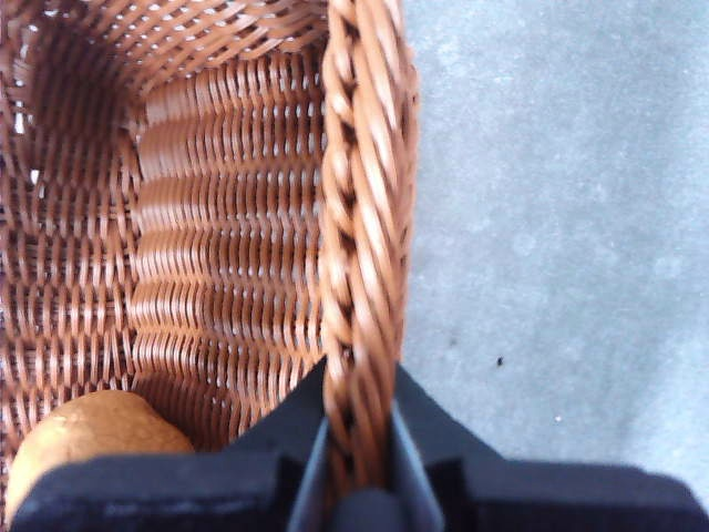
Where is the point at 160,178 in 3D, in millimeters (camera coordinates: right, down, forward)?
(-90, -38, 223)

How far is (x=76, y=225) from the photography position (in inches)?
8.63

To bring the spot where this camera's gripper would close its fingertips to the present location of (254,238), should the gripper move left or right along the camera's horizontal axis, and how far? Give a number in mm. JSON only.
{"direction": "left", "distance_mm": 41}

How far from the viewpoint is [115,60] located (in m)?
0.210

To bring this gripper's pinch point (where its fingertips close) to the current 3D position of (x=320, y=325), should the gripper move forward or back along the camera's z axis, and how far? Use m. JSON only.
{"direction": "forward", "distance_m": 0.034}

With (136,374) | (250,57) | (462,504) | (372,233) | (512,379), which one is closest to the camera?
(462,504)

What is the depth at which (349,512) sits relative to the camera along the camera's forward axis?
0.070m

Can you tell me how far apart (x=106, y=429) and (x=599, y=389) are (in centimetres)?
19.9

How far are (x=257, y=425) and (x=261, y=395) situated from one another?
8.9 cm

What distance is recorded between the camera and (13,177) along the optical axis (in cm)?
20.3

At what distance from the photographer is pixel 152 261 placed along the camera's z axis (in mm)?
217

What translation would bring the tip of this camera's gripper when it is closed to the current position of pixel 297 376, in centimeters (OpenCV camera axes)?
(-2.2, 1.2, 3.5)

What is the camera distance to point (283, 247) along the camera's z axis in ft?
0.594

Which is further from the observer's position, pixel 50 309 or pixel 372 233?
pixel 50 309

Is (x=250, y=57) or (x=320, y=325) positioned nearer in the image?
(x=320, y=325)

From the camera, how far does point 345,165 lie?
0.287 ft

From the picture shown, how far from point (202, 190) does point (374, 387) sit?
0.489 ft

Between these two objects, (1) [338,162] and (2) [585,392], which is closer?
(1) [338,162]

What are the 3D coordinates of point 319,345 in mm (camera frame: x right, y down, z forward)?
(-15, 27, 166)

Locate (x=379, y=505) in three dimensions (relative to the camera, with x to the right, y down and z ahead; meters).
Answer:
(0.002, 0.035, 0.073)

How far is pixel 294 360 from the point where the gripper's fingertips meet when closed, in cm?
4.4

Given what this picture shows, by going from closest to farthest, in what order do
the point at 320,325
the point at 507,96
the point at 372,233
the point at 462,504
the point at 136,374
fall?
1. the point at 462,504
2. the point at 372,233
3. the point at 320,325
4. the point at 136,374
5. the point at 507,96

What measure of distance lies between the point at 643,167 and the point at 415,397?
19.5 centimetres

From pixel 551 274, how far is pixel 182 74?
7.51 inches

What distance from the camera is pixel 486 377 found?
0.244 metres

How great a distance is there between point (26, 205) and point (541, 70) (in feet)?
0.831

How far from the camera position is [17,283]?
20.3 centimetres
